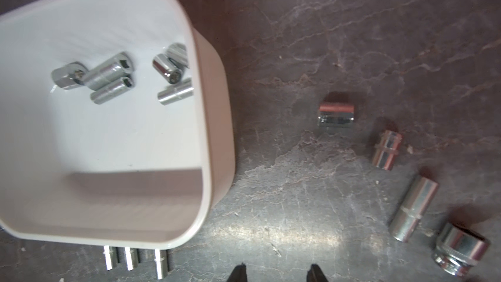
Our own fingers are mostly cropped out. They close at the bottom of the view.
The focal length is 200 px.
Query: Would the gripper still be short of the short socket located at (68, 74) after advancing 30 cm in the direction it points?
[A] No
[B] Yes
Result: [A]
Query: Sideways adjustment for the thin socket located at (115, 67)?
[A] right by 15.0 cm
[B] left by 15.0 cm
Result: [B]
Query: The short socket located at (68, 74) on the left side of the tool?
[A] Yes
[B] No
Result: [A]
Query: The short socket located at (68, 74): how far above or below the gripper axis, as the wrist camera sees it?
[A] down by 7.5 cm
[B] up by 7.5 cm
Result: [B]
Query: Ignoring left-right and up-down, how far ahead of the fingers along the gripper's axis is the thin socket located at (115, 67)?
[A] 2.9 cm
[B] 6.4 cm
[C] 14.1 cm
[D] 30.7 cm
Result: [C]
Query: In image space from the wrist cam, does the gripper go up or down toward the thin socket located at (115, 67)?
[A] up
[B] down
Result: [A]
